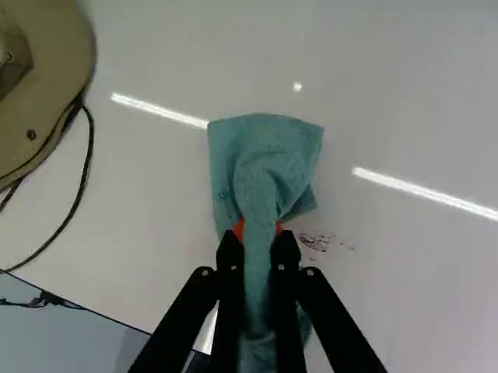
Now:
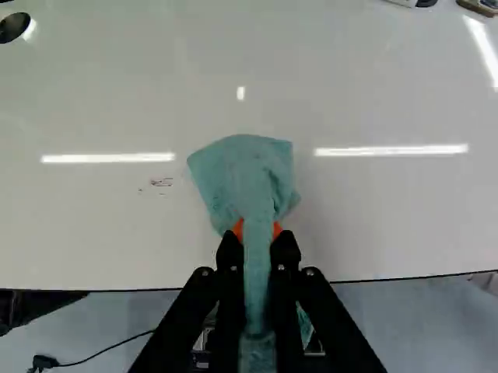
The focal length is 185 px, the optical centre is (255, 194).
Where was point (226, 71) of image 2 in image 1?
[423, 120]
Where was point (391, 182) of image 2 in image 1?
out of view
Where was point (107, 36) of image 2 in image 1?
[275, 17]
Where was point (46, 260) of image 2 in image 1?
[153, 295]
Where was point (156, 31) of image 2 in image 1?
[340, 32]
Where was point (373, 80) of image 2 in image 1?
out of view
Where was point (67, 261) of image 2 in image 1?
hidden
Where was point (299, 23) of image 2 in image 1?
out of view
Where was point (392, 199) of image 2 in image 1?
out of view
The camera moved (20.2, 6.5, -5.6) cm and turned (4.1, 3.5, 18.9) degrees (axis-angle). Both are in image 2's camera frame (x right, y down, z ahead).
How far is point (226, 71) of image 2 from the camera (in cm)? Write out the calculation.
Match in image 1: (423, 120)
Lens distortion: small
With the camera's turn undone = (423, 120) rotated by (-4.1, -3.5, -18.9) degrees = (371, 94)
Shift in x = 371 - 226 = 145 px
Pixels from centre = 371 - 255 = 116 px
Depth = (focal length × move right - pixels from centre × move ahead) / shift = (185 × 20.2 - 116 × (-5.6)) / 145 = (3737 - (-649.6)) / 145 = 4386.6 / 145 = 30.3 cm
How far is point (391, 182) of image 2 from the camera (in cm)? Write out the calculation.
Match in image 1: out of view, so can't triangulate
Depth by eye ≈ 24.9 cm
